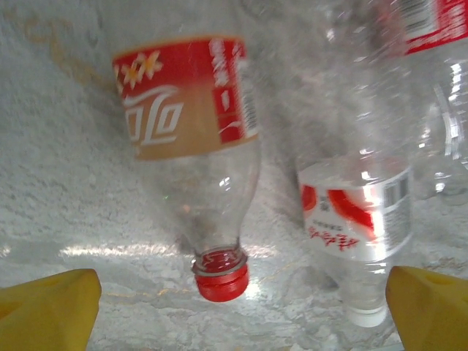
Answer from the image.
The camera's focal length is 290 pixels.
is the white cap at (366, 317) on the right of the claw? True or false? true
I need the red cap at (223, 285) at the white cap at (366, 317). Do I move it left or right in the picture? right
Would the fingertips overshoot the level of the white cap at (366, 317) were the gripper moved 0.037 m forward along its axis? True or false? false
